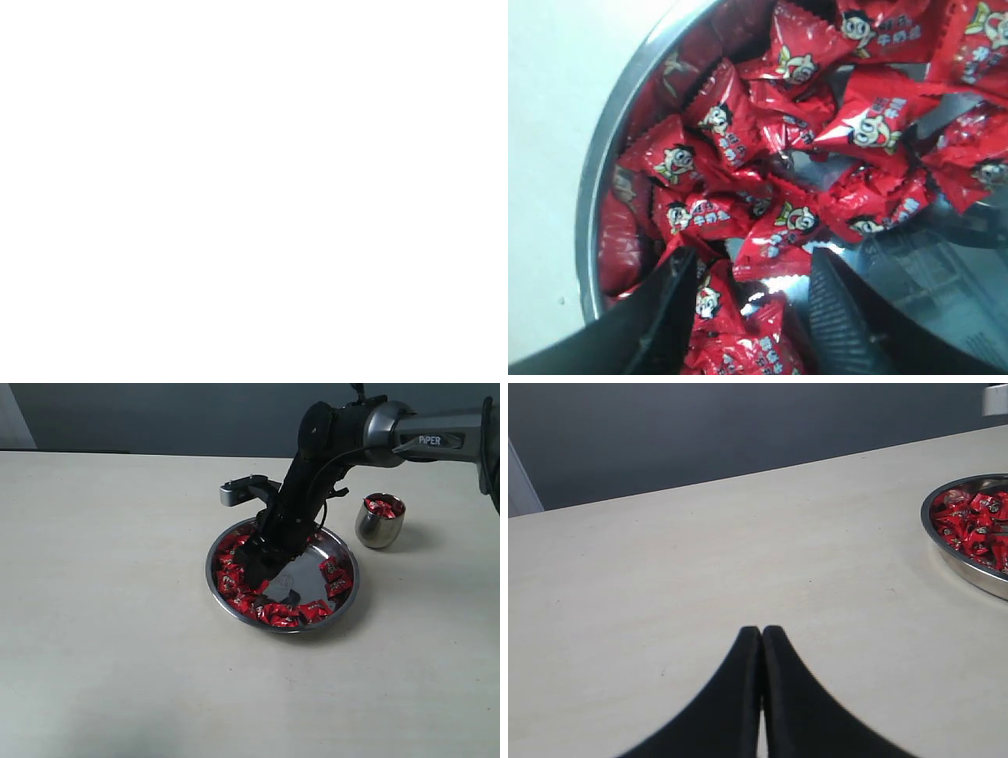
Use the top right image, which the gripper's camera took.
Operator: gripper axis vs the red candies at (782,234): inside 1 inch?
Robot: Yep
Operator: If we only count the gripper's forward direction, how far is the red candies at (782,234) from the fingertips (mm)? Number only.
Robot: 16
